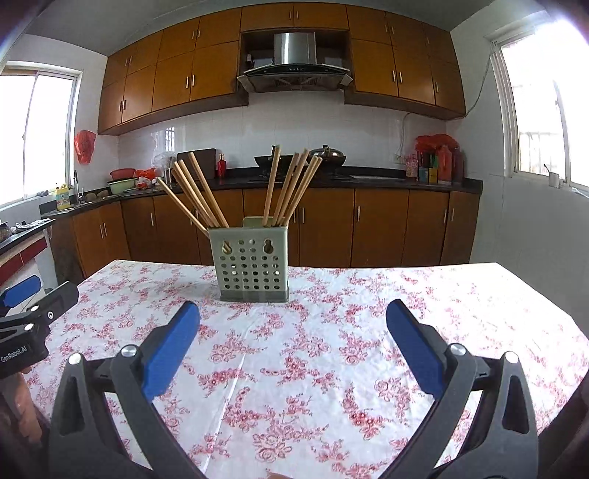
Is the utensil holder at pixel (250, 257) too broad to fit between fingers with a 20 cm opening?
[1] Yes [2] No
2
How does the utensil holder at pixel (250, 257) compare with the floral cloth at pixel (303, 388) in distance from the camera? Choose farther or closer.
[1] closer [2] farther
2
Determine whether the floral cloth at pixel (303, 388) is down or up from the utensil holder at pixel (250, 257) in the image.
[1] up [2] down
2
